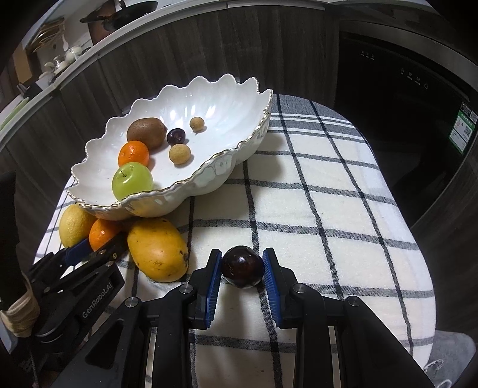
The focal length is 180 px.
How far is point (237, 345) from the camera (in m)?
0.106
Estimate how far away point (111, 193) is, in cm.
20.3
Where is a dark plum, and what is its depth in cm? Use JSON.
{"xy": [241, 266], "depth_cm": 10.5}
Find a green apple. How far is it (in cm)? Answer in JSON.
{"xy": [133, 178], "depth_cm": 16.1}
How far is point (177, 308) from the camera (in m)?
0.061
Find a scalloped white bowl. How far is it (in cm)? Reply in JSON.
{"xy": [234, 112], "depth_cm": 24.6}
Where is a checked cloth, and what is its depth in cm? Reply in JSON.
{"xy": [312, 195], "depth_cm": 17.6}
